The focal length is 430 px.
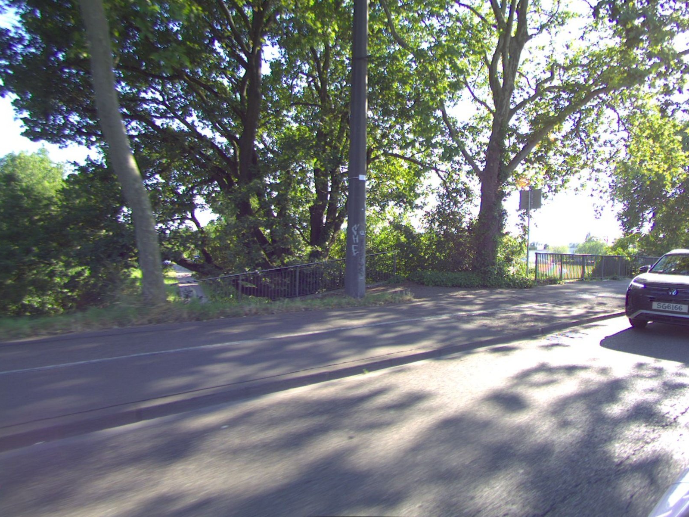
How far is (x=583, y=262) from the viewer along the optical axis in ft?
61.4

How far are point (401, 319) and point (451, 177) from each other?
12533mm

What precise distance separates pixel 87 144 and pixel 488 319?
1802 cm

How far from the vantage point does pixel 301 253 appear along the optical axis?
1512 centimetres

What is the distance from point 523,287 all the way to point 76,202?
15293mm

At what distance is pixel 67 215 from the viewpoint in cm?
1384

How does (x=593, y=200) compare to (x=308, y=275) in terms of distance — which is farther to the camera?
(x=593, y=200)

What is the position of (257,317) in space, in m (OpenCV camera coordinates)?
(-1.54, 1.00, 7.68)

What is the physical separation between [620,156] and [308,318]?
1916cm

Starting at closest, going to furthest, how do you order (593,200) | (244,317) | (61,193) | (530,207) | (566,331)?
1. (244,317)
2. (566,331)
3. (61,193)
4. (530,207)
5. (593,200)

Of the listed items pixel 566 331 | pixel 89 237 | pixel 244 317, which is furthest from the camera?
pixel 89 237

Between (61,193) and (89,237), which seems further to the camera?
(61,193)

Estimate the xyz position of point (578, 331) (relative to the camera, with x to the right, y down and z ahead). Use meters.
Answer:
(4.45, 1.35, 8.01)

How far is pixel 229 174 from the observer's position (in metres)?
20.6

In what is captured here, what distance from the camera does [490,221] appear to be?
48.4ft

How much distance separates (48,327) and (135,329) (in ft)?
3.66

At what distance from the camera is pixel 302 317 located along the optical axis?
776cm

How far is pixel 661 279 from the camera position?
7960 mm

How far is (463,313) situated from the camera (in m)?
8.86

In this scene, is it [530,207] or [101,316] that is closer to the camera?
[101,316]

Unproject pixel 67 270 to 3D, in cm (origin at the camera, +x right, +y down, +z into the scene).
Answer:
(-938, 39, 1484)

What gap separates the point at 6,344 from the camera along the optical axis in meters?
5.44

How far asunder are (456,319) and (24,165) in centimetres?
3997
